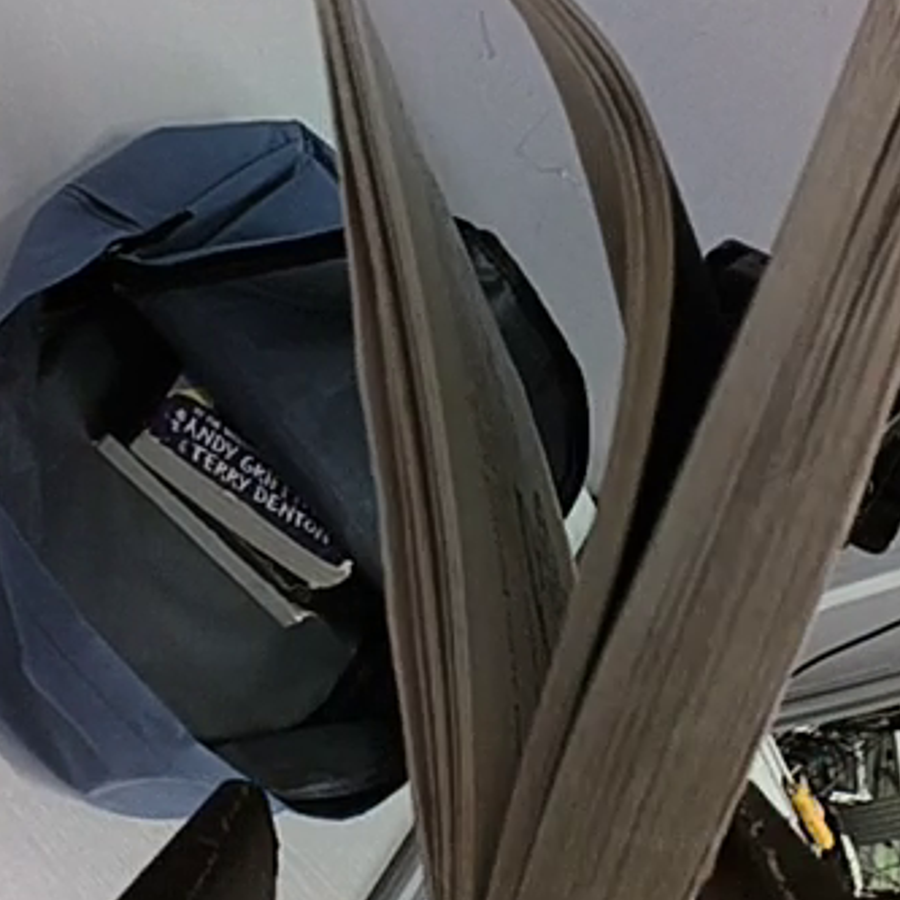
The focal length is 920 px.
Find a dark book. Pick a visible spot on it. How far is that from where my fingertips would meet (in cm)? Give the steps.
Where the fingertips would meet: at (501, 816), depth: about 9.4 cm
Dark book: at (187, 441), depth: about 43.4 cm
Ahead = object depth - fingertip depth = 43.4 - 9.4 = 34.0 cm
Right of the fingertips: about -15.3 cm
Down from the fingertips: about -0.7 cm
Straight-line distance = sqrt(ahead^2 + right^2 + down^2) = sqrt(34.0^2 + (-15.3)^2 + (-0.7)^2) = 37.3 cm
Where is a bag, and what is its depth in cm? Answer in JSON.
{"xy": [193, 260], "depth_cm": 43.7}
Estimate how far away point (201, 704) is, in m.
0.41
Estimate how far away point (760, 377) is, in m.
0.09
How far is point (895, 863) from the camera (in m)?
3.14
